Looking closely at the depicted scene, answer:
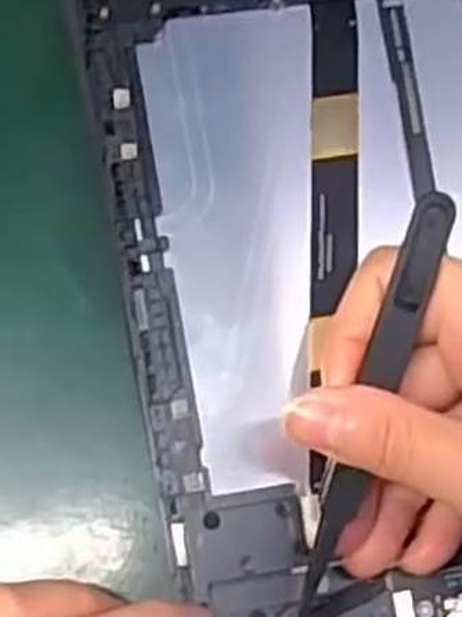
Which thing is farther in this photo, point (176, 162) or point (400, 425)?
point (176, 162)

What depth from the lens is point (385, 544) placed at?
26.5cm

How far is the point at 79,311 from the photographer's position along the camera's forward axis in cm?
30.5

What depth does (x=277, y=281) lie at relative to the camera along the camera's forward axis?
0.969ft

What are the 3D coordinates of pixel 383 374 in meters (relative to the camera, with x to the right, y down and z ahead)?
(0.037, 0.016, 0.248)

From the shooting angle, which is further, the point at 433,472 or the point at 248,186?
the point at 248,186

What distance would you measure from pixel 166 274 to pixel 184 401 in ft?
0.12

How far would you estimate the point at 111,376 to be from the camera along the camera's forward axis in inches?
11.81

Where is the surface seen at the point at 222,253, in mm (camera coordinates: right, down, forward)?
(-2, -15, 297)

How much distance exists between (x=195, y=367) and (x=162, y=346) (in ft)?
0.04

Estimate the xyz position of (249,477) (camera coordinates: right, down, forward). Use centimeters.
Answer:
(0.5, 4.7, 28.0)

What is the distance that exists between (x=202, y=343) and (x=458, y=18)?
12.6cm

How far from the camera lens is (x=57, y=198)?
12.36 inches

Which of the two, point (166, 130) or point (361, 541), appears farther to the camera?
point (166, 130)

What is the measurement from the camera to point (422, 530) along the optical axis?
0.27 m

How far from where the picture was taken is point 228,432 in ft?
0.93

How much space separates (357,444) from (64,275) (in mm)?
113

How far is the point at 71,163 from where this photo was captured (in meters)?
0.31

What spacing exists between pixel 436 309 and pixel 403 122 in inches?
3.38

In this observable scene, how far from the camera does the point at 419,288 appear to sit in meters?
0.24

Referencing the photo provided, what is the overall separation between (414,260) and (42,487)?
12.7cm

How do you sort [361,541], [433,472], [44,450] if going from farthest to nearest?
[44,450]
[361,541]
[433,472]

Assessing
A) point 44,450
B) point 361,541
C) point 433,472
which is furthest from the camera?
point 44,450
